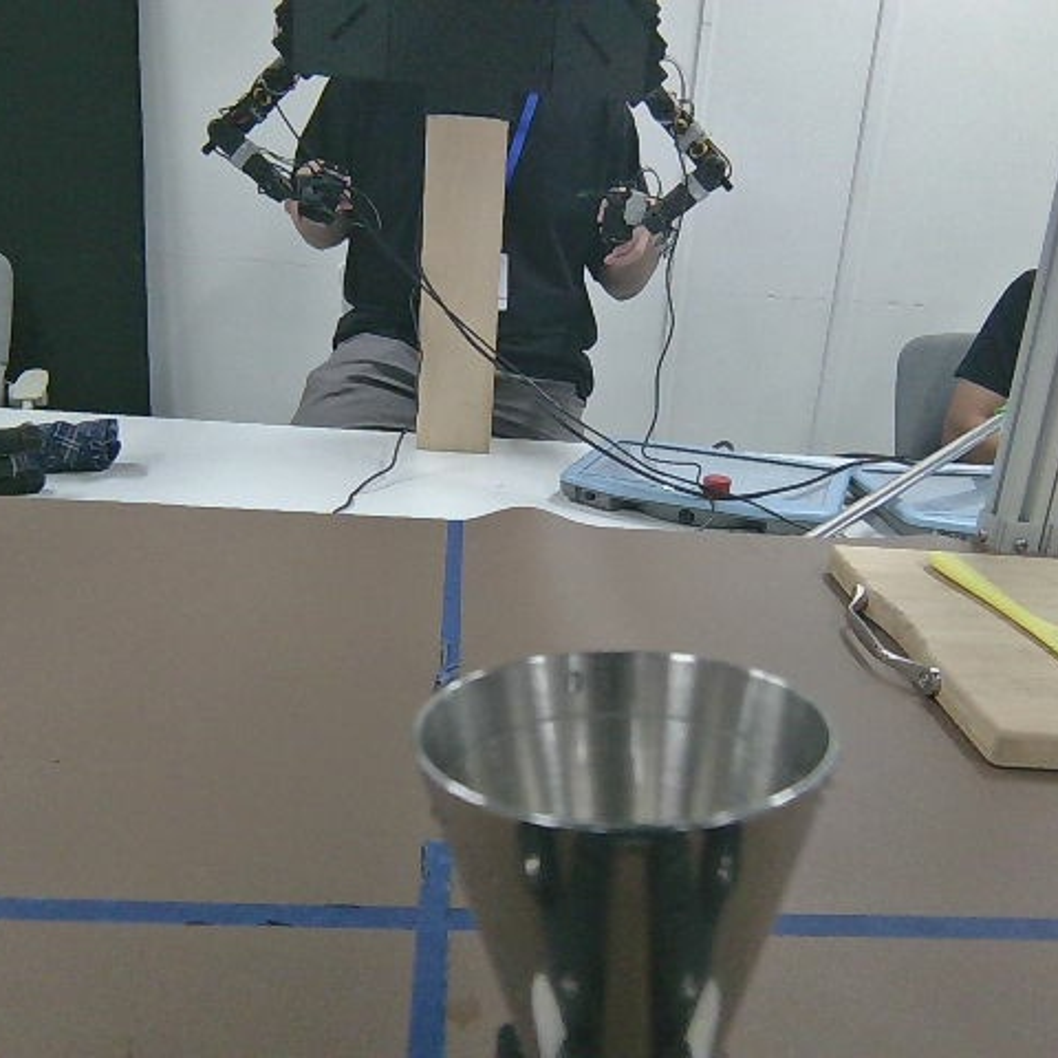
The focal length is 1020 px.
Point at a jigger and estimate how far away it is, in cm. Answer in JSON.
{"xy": [587, 832], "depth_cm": 16.4}
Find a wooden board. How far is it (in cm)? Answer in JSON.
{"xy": [1012, 695], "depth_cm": 45.7}
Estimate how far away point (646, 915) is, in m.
0.171
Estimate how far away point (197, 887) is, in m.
0.324
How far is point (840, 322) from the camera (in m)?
2.579
